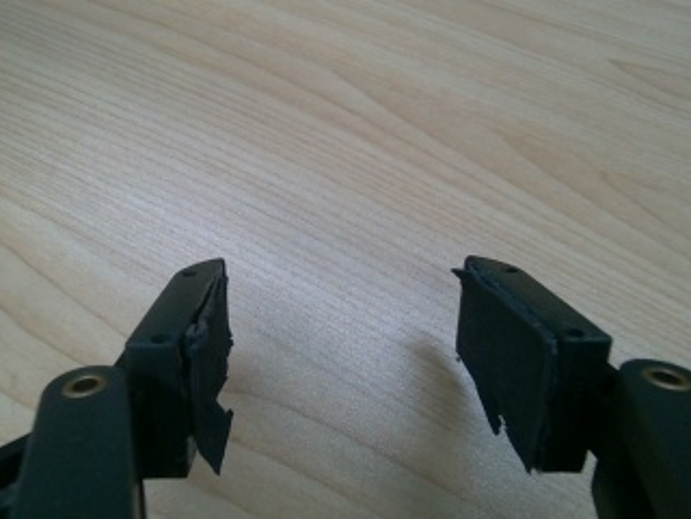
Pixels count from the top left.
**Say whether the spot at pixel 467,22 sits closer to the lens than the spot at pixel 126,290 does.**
no

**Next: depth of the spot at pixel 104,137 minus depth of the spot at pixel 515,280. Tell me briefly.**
By about 2.2 in.

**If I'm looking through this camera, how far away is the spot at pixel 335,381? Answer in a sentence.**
Its depth is about 4.3 in.

